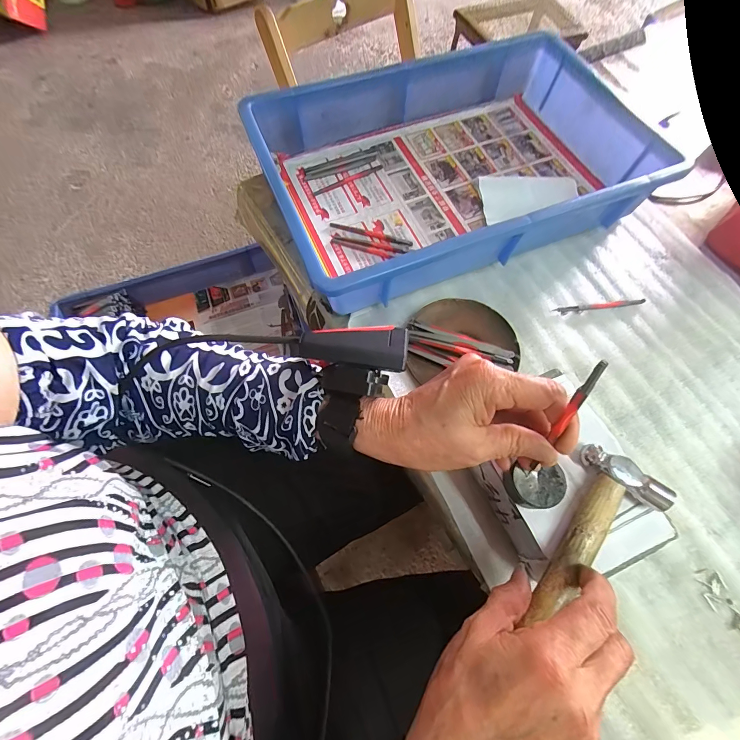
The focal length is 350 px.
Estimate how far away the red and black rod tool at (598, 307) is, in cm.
38.5
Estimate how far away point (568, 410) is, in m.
0.203
